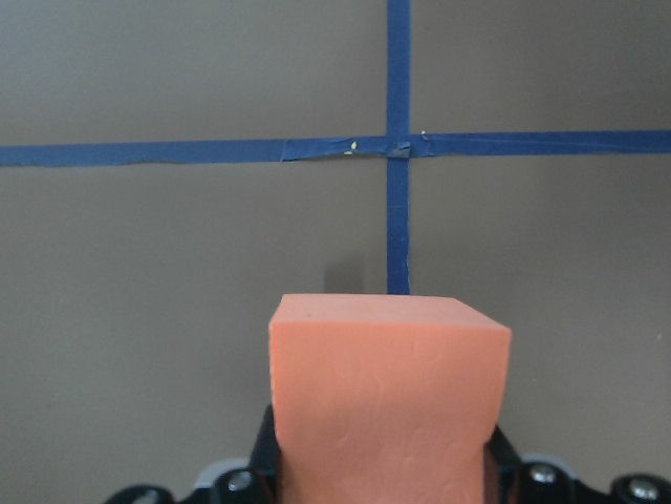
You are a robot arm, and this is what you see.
- Estimate depth: pixel (355, 318). Tell me briefly.
- The distance from the camera to pixel (355, 318) is 13 cm.
- Estimate depth: pixel (259, 146). Tell me briefly.
- The distance from the camera to pixel (259, 146) is 21 cm.
- Estimate depth: pixel (486, 68). Tell me briefly.
- The distance from the camera to pixel (486, 68) is 21 cm.
- Estimate depth: pixel (491, 45). Tell me briefly.
- The distance from the camera to pixel (491, 45) is 21 cm.
